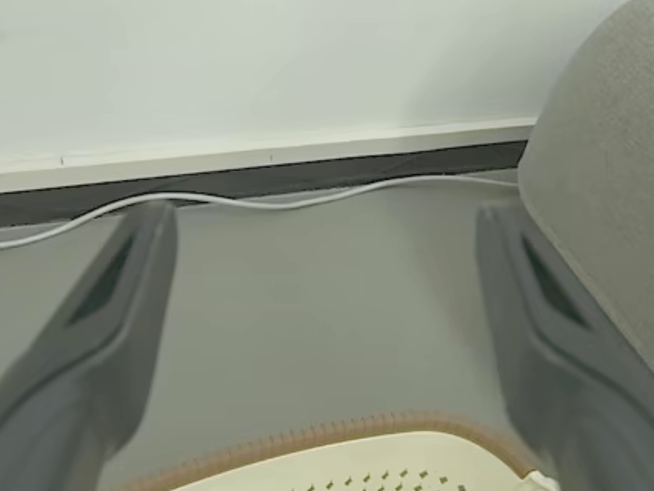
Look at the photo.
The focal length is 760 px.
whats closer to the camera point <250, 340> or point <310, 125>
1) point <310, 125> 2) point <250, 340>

2

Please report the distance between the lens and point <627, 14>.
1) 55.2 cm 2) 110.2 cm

1

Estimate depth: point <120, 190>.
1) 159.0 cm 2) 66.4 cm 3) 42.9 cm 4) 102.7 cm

2

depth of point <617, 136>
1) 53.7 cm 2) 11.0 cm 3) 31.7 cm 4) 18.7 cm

1

